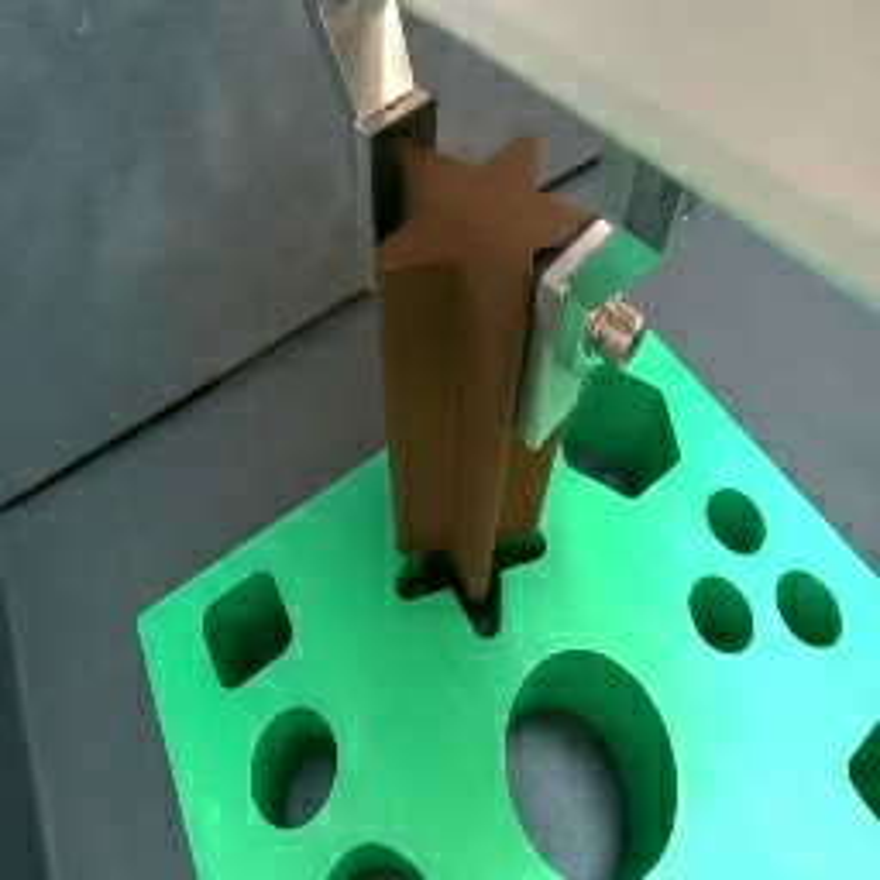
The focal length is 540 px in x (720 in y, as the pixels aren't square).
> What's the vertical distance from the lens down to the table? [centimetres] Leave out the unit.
22.0
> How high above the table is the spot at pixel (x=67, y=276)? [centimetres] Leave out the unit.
5.2
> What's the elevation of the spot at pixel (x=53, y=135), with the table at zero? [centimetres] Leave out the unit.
8.7
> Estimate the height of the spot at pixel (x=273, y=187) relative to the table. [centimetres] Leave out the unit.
5.0
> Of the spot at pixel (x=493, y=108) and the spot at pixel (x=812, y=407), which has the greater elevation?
spot at pixel (x=493, y=108)
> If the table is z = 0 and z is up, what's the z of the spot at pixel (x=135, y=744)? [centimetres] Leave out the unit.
0.0
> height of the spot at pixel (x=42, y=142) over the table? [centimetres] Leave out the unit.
8.6
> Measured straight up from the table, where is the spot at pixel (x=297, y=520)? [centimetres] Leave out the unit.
4.7
